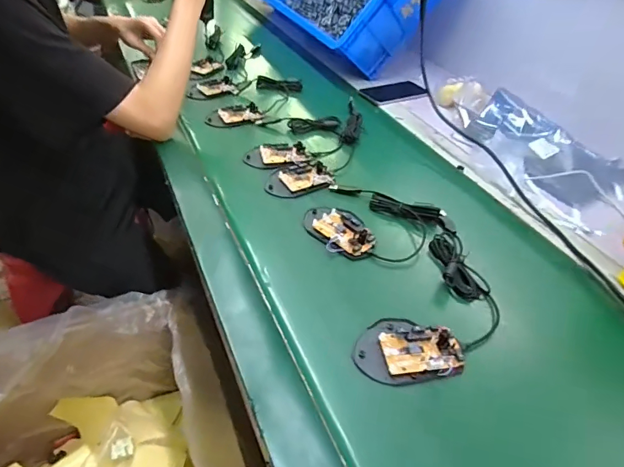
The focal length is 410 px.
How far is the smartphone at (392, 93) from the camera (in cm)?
93.4
